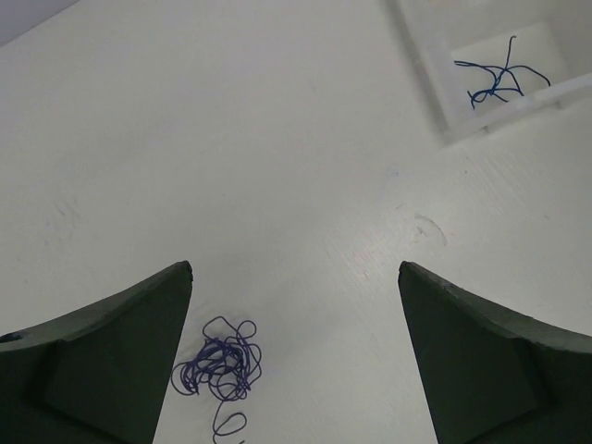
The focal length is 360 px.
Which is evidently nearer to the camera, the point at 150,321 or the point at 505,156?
the point at 150,321

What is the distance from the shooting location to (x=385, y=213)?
0.404 m

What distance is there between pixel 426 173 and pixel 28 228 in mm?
461

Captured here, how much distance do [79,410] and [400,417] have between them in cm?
37.7

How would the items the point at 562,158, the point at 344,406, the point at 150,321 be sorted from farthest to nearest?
the point at 562,158
the point at 344,406
the point at 150,321

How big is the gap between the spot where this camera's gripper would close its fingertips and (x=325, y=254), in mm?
253

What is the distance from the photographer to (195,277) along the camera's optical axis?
0.401 meters

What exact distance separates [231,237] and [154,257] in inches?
3.56

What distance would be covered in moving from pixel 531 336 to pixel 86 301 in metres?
0.438

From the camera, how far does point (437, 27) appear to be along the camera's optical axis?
1.263 ft

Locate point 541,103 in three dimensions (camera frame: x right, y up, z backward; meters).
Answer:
(0.234, 0.120, -0.345)

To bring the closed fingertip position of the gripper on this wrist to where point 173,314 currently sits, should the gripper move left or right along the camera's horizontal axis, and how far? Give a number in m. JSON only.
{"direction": "left", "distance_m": 0.042}

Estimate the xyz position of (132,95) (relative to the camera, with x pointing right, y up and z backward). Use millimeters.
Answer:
(-198, 158, -431)

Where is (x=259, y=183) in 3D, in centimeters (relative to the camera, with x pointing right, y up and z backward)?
(-4.4, 5.0, -41.2)

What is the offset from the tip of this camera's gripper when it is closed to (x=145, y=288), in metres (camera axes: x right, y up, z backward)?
(-0.045, -0.001, 0.039)

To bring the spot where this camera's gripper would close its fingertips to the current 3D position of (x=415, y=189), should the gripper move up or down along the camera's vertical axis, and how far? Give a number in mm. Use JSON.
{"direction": "up", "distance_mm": 61}

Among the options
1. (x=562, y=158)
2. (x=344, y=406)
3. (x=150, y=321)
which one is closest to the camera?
(x=150, y=321)

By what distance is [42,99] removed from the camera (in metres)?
0.434

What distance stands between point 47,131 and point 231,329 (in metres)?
0.322

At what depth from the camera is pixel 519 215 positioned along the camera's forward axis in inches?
15.76

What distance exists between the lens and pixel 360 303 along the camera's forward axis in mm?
393

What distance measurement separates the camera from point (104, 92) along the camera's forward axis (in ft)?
1.420

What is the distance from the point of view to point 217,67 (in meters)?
0.432

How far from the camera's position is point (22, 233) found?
414 mm

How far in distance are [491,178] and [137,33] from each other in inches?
17.92

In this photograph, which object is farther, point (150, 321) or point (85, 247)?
point (85, 247)
